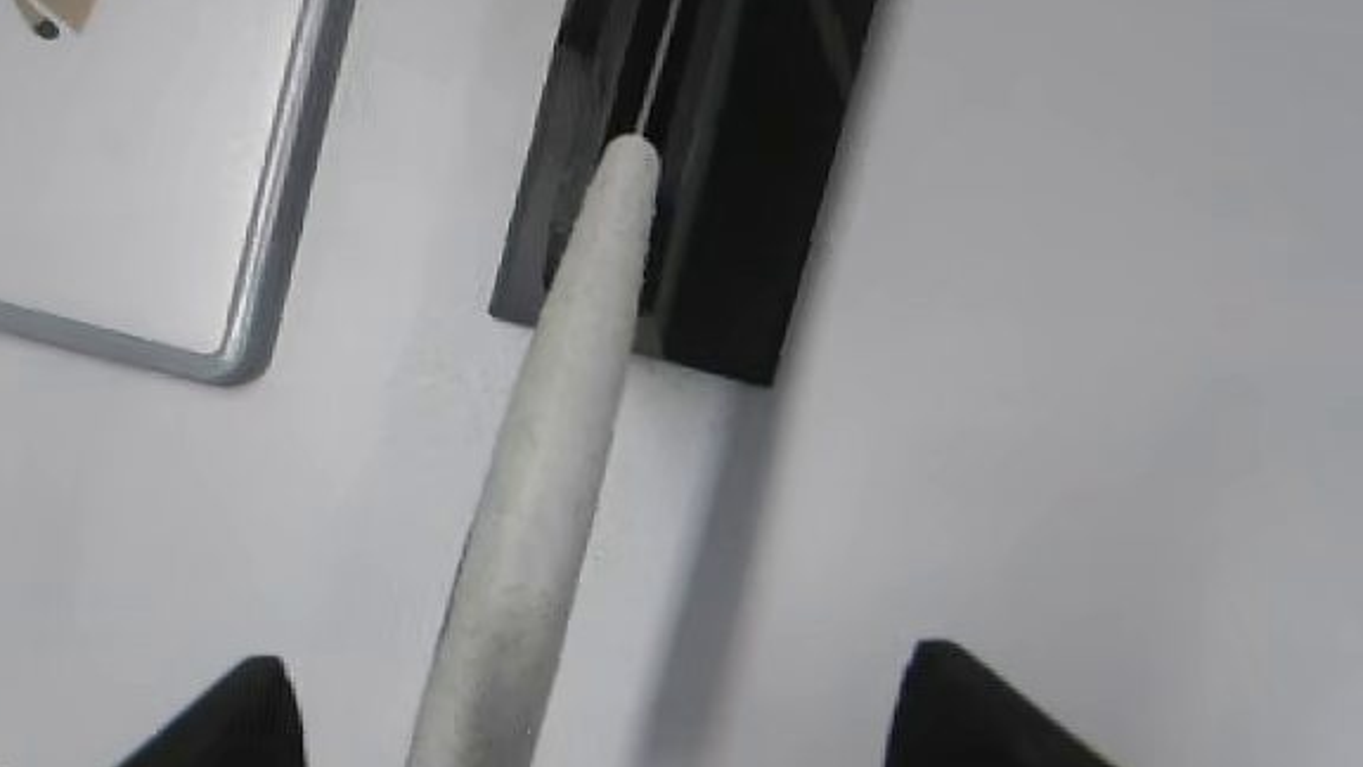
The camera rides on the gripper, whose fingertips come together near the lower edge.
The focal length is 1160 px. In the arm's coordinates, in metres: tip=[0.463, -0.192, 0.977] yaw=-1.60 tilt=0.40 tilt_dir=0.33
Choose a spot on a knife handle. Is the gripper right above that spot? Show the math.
Knife handle: at (524, 521)
Going straight down, the gripper lands at: (690, 554)
Error right in the picture ≈ -0.017 m
Error up in the picture ≈ 0.020 m
Picture right, in the arm's axes = (cos(yaw), sin(yaw)) = (cos(-1.60), sin(-1.60)) = (-0.029, -1.000)
Picture up, in the arm's axes = (-sin(yaw), cos(yaw)) = (1.000, -0.029)
Move = error right · picture right + error up · picture up = -0.017 · (-0.029, -1.000) + 0.020 · (1.000, -0.029) = (0.020, 0.016) m
Target = tip + move = (0.463, -0.192) + (0.020, 0.016) = (0.483, -0.176) m
Distance to move = √(0.020² + 0.016²) = 0.026 m
Lined up (within 0.02 m)? 0.026 ≥ 0.02, so no
